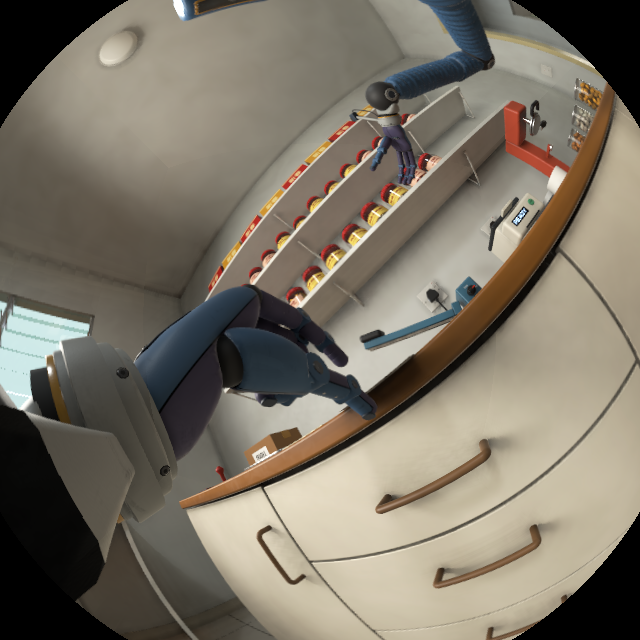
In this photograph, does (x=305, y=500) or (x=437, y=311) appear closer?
(x=305, y=500)

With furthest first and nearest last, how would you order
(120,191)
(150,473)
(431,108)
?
(120,191), (431,108), (150,473)

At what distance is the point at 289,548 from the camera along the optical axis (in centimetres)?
23.7

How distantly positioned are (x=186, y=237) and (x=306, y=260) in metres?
1.382

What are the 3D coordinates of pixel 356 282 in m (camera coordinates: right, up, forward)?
(0.144, 0.148, 0.873)

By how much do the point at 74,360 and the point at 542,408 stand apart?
29.4 centimetres

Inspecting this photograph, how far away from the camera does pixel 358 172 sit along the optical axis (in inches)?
31.79

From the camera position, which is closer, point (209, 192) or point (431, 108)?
point (431, 108)

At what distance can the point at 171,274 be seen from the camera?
73.26 inches

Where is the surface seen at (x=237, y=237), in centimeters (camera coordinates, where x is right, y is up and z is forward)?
(-64.9, 64.9, 160.7)

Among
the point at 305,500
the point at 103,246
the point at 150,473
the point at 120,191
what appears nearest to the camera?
the point at 150,473

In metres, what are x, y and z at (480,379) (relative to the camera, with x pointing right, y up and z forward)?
(0.151, -0.056, 0.169)

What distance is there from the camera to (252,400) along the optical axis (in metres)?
1.170

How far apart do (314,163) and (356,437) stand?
119.3 cm

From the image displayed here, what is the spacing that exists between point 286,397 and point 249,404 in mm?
1185

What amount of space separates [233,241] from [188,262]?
64.8 centimetres

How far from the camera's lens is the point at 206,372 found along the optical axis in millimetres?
69

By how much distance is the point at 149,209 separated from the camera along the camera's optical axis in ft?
4.276

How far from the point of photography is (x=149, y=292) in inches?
71.05

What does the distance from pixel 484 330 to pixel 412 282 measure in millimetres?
666

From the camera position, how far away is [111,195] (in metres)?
1.002

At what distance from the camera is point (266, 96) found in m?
1.083

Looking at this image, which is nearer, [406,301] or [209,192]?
[406,301]
